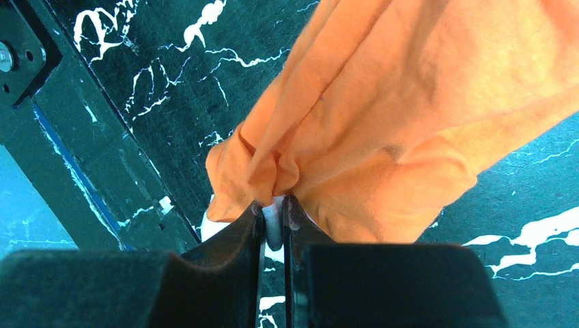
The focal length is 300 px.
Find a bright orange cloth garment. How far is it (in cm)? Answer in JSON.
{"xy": [422, 85], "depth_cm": 10.7}
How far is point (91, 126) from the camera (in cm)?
19.9
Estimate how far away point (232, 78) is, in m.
0.152
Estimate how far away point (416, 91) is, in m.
0.108
